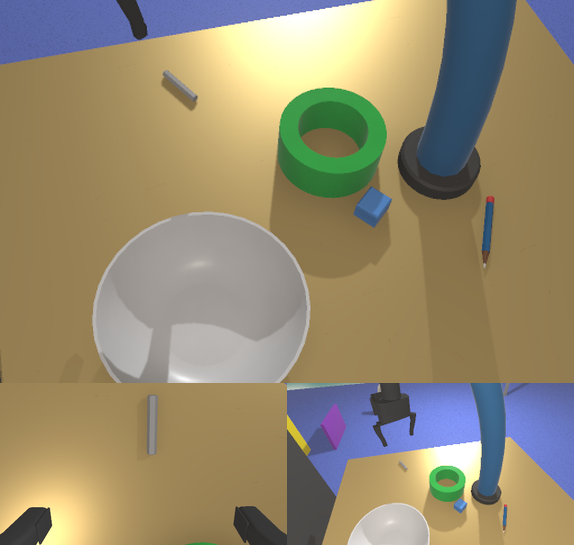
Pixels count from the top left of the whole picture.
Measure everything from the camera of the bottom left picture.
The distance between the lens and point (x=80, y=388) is 9.2 inches.
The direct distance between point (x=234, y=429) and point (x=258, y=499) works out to 3.2 inches.
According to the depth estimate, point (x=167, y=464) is 10.0 inches from the camera.
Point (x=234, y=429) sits 9.5 inches from the camera.
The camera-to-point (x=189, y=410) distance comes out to 9.3 inches.
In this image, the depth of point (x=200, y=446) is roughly 9.7 inches.
